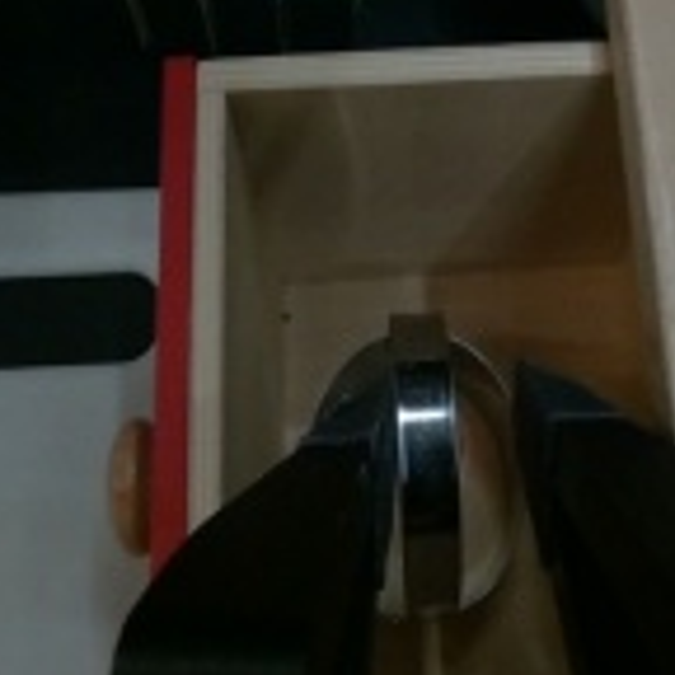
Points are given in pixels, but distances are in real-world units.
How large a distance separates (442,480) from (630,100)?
0.200ft

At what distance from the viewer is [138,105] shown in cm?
26.2

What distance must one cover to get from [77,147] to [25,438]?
76 millimetres

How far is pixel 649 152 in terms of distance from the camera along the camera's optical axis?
122 mm

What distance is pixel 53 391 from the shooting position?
0.24m

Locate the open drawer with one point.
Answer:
(400, 194)

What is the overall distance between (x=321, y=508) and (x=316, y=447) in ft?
0.05

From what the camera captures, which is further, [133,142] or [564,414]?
[133,142]

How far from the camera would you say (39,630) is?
0.22 m

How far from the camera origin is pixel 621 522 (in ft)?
0.28

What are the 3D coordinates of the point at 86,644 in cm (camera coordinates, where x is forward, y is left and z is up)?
(22.1, 7.2, -6.7)

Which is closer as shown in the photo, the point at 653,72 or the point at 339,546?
the point at 339,546

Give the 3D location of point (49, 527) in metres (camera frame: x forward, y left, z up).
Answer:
(0.229, 0.086, -0.043)

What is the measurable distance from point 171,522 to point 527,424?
67 millimetres

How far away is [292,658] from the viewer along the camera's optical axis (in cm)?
7.2

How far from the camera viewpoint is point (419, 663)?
207mm

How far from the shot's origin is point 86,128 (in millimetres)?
260

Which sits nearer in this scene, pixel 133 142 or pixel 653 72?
pixel 653 72

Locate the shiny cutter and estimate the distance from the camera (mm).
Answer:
(442,494), 130 mm
